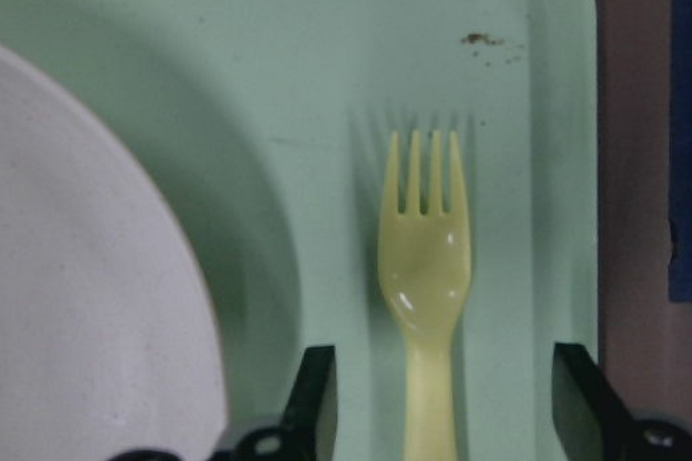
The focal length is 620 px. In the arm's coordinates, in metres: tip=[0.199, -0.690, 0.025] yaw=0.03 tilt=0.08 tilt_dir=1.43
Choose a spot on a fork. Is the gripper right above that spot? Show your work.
Fork: pixel (426, 275)
Spot straight below the gripper: (439, 360)
Gap right in the image ≈ -0.003 m
Gap up in the image ≈ 0.024 m
Image right, in the arm's axes = (cos(yaw), sin(yaw)) = (cos(0.03), sin(0.03)) = (1.000, 0.030)
Image up, in the arm's axes = (-sin(yaw), cos(yaw)) = (-0.030, 1.000)
Move = gap right × image right + gap up × image up = -0.003 × (1.000, 0.030) + 0.024 × (-0.030, 1.000) = (-0.004, 0.024) m
New position = tip + move = (0.199, -0.690) + (-0.004, 0.024) = (0.195, -0.666) m
Length of the move = √((-0.004)² + 0.024²) = 0.024 m
Lined up (within 0.02 m)? 0.024 ≥ 0.02, so no
